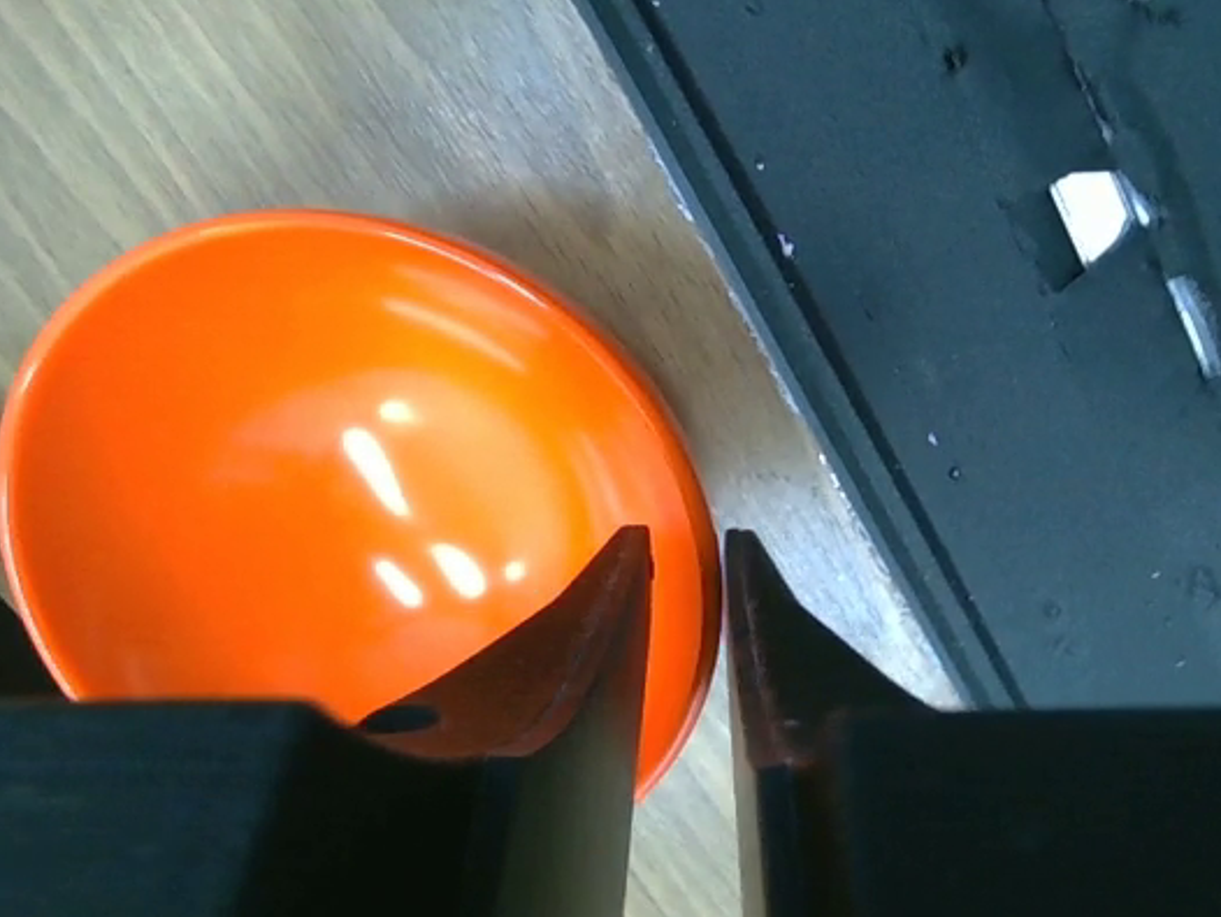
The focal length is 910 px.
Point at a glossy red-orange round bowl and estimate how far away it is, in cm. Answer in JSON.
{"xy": [326, 446], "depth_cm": 16.8}
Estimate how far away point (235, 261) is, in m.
0.138
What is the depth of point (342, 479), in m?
0.171
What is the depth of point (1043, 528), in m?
0.186
